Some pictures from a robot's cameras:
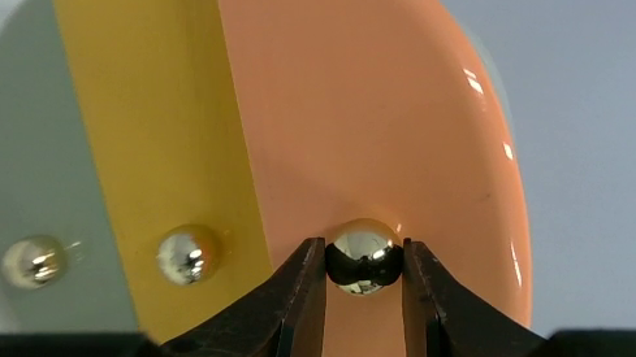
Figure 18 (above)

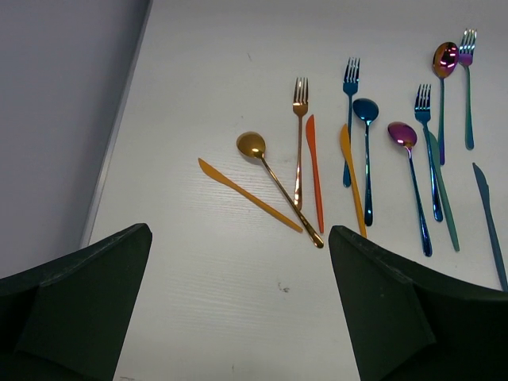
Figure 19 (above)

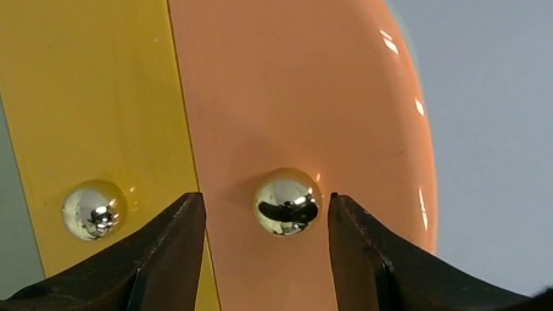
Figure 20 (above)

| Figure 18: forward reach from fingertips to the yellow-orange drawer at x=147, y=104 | 6 centimeters |
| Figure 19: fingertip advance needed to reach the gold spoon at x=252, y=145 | 27 centimeters |
